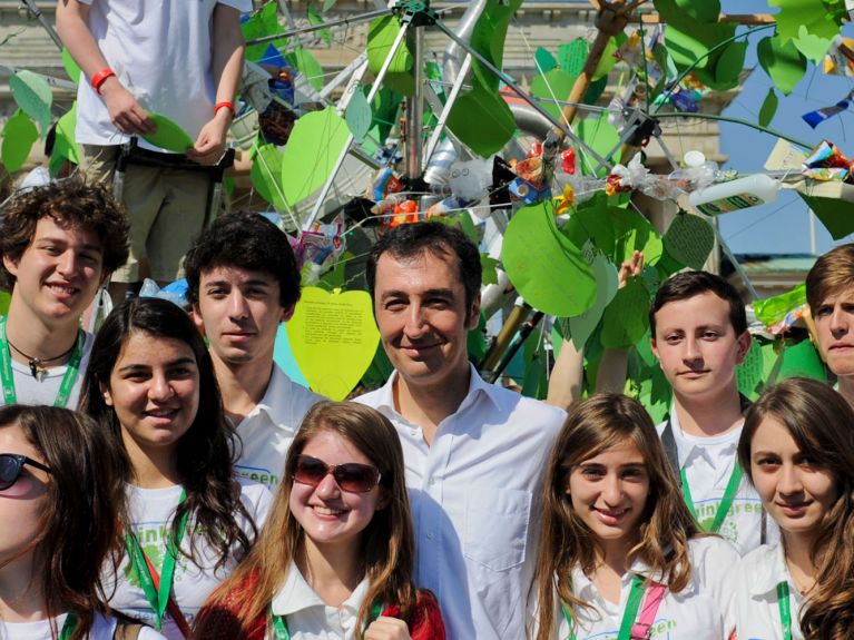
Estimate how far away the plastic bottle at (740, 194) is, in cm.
471.1
